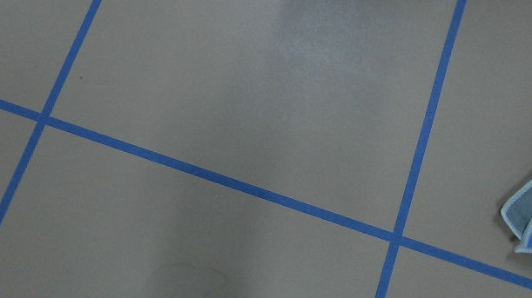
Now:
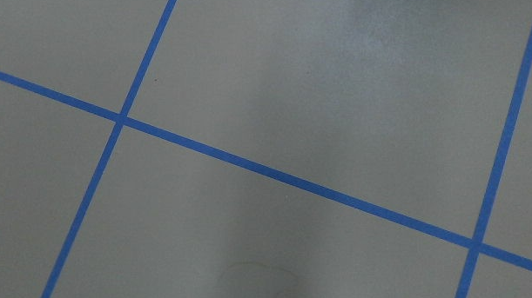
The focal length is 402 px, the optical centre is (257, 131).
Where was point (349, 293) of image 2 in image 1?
[278, 290]
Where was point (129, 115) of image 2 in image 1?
[51, 114]
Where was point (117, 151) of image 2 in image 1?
[38, 153]
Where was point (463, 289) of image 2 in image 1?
[385, 281]
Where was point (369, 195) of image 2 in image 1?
[297, 193]
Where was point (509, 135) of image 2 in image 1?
[427, 134]
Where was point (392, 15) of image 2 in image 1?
[320, 16]
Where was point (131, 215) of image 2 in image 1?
[54, 220]
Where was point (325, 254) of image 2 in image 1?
[254, 252]
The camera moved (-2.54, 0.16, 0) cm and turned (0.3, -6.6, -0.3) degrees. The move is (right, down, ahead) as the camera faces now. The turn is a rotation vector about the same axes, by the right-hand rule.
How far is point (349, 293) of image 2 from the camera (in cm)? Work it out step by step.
In image 1: (278, 290)
Lens distortion: small
Corrected for the turn = (278, 290) rotated by (-0.3, 6.6, 0.3) degrees = (324, 295)
Disparity in x = 324 - 349 = -25 px
Pixels from centre = 324 - 257 = 67 px
Depth = (focal length × move right - pixels from centre × move ahead) / disparity = (402 × (-2.54) - 67 × 0) / (-25) = (-1021.08 - 0) / (-25) = -1021.08 / (-25) = 40.8 cm
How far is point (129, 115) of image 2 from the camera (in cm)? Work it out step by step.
In image 1: (51, 114)
Lens distortion: small
Corrected for the turn = (51, 114) rotated by (-0.3, 6.6, 0.3) degrees = (107, 116)
Disparity in x = 107 - 129 = -22 px
Pixels from centre = 107 - 257 = -150 px
Depth = (focal length × move right - pixels from centre × move ahead) / disparity = (402 × (-2.54) - (-150) × 0) / (-22) = (-1021.08 - 0) / (-22) = -1021.08 / (-22) = 46.4 cm
